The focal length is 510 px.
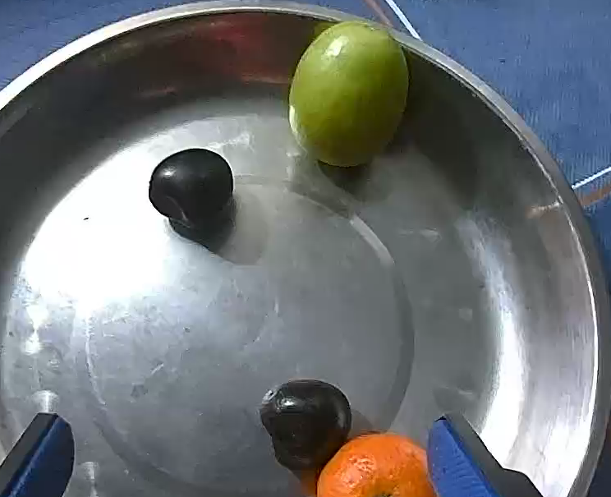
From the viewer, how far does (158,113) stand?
0.616ft

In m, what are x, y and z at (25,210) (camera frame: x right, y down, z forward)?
(-0.105, -0.016, 0.169)

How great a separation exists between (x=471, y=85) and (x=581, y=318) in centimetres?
8.9

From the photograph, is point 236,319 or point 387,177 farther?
point 387,177

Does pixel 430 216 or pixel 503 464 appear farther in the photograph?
pixel 430 216

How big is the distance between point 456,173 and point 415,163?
0.053 ft

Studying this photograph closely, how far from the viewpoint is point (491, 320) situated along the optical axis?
6.71 inches

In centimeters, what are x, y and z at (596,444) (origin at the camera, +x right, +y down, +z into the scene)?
(9.0, 5.7, 12.6)

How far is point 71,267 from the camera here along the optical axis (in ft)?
0.551

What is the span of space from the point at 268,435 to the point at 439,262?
86 millimetres

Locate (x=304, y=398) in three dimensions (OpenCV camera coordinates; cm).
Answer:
(0.0, 4.3, 14.1)

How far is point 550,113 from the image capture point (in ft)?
0.699

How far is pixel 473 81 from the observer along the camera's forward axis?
171 millimetres

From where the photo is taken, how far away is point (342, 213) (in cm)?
18.4

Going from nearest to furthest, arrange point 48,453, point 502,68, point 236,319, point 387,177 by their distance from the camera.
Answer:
1. point 48,453
2. point 236,319
3. point 387,177
4. point 502,68

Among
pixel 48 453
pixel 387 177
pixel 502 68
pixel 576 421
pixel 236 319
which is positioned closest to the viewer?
pixel 48 453

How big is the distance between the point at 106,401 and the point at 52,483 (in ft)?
0.213

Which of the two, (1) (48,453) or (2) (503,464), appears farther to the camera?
(2) (503,464)

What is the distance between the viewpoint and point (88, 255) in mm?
170

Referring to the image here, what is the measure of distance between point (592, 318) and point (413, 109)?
0.322 feet

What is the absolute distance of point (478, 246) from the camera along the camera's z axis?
17.9cm

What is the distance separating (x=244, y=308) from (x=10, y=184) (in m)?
0.099

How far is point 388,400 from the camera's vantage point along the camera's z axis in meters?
0.161
